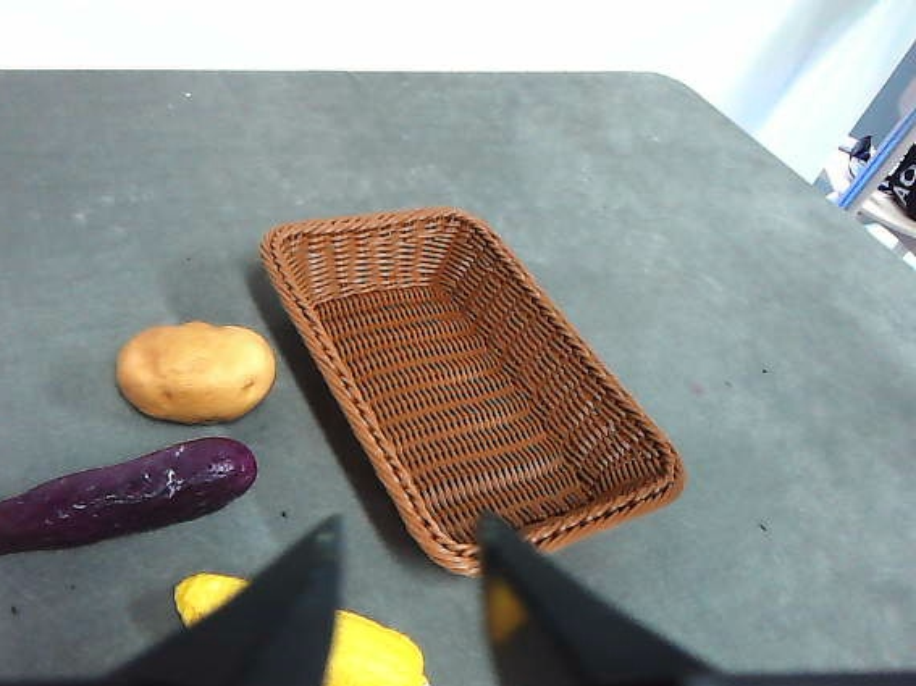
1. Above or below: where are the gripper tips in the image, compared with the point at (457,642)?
The gripper tips appear above the point at (457,642) in the image.
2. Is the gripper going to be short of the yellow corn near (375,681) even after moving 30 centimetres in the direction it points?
No.
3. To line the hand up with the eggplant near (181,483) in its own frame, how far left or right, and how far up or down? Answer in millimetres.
The in-plane displacement from the gripper axis to the eggplant near (181,483) amounts to 125 millimetres left and 117 millimetres down.
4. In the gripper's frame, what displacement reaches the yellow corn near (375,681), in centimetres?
You'd move 1.7 centimetres left, 18.1 centimetres down and 16.3 centimetres forward.
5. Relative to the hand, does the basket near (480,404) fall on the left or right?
Pretty sure it's right.
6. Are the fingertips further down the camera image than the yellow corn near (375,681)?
No.
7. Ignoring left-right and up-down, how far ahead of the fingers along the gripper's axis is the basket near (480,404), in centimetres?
Close to 38.4 centimetres.
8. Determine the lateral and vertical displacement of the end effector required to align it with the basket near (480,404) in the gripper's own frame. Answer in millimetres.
To line the gripper up with the basket near (480,404) in its own frame, it should move 51 millimetres right and 127 millimetres down.
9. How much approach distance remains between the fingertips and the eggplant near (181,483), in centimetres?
Approximately 24.2 centimetres.
